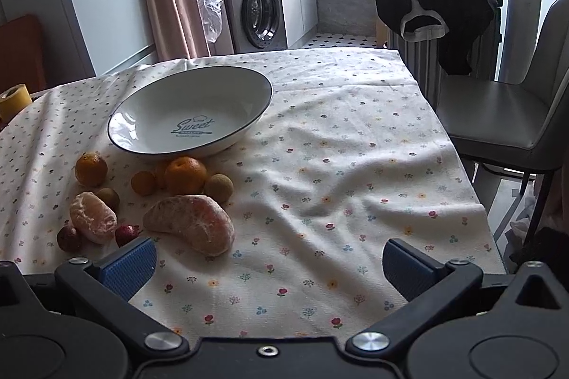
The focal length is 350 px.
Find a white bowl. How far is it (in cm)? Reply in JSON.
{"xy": [195, 113], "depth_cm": 46.6}
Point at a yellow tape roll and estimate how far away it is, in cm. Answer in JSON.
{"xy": [14, 100], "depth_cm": 57.7}
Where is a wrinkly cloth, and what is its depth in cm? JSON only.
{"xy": [348, 164], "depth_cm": 34.5}
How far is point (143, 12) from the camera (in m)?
1.252
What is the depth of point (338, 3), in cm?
267.8
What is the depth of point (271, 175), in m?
0.348
